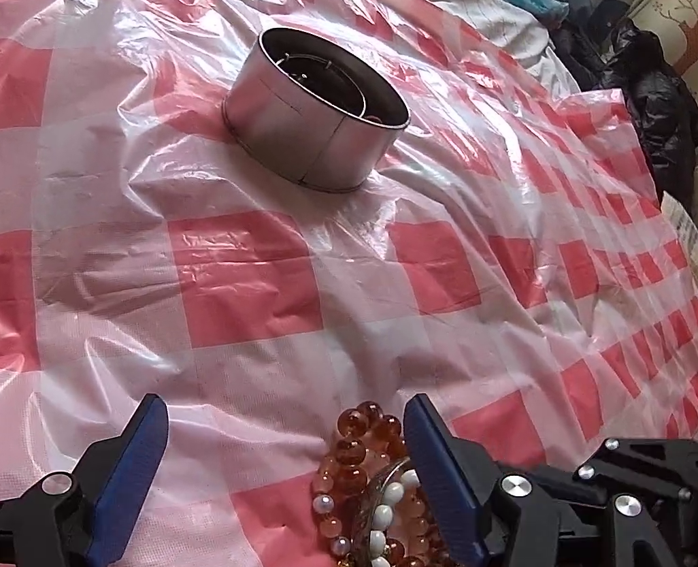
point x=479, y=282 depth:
0.24 metres
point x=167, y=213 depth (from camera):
0.15 metres
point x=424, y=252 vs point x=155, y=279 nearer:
point x=155, y=279
